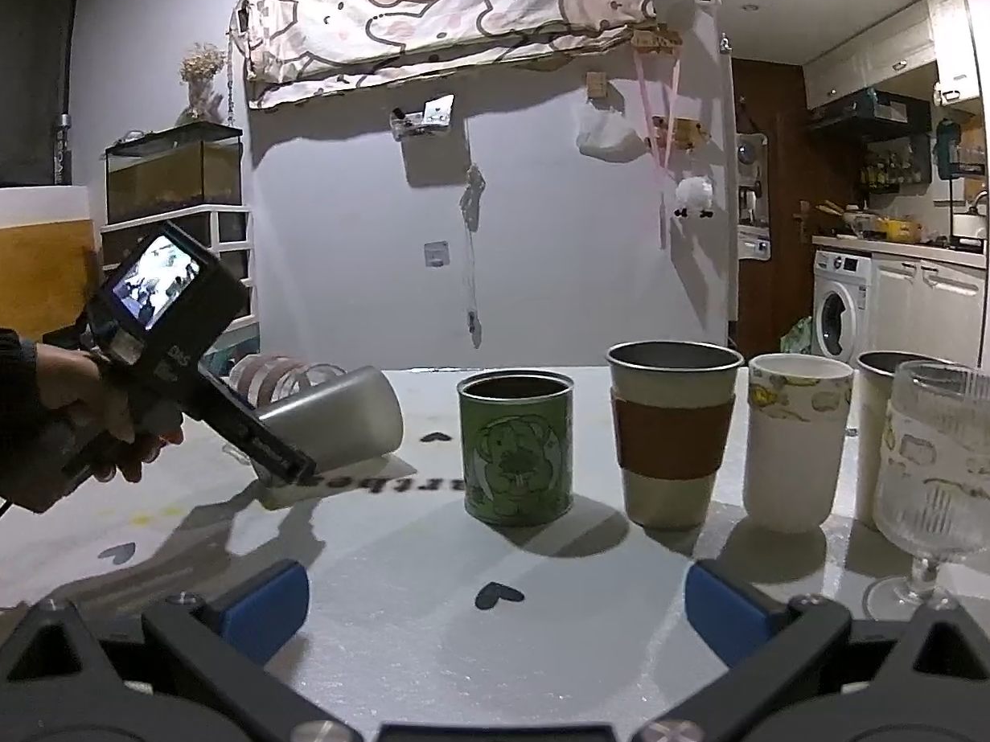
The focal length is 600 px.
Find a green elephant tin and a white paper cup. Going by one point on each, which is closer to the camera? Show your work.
Green elephant tin: pixel (518, 416), depth ≈ 34.4 cm
White paper cup: pixel (799, 398), depth ≈ 29.0 cm
Compare the depths: 29.0 < 34.4
Closer: white paper cup
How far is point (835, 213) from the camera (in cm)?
279.8
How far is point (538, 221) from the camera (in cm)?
125.0
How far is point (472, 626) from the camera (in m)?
0.27
